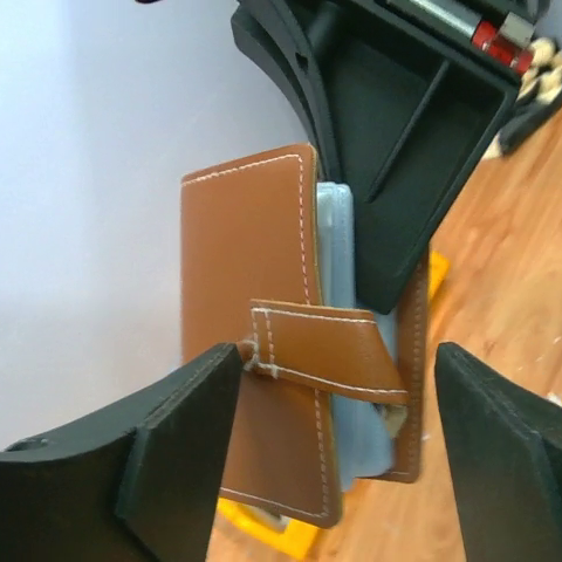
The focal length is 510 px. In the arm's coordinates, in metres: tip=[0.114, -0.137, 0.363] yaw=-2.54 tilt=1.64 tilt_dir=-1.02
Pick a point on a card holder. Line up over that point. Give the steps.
Card holder: at (310, 345)
Where the gripper would land: (333, 349)
Error right in the image ≈ 0.003 m
Error up in the image ≈ -0.011 m
Image right, in the arm's axes = (cos(yaw), sin(yaw)) = (cos(-2.54), sin(-2.54)) = (-0.824, -0.566)
Image up, in the arm's axes = (-sin(yaw), cos(yaw)) = (0.566, -0.824)
Move = error right × image right + error up × image up = 0.003 × (-0.824, -0.566) + (-0.011) × (0.566, -0.824) = (-0.009, 0.007) m
New position = tip + move = (0.114, -0.137) + (-0.009, 0.007) = (0.105, -0.130) m
Length of the move = √((-0.009)² + 0.007²) = 0.011 m
Lined up to begin with (within 0.02 m)? 0.011 < 0.02, so yes
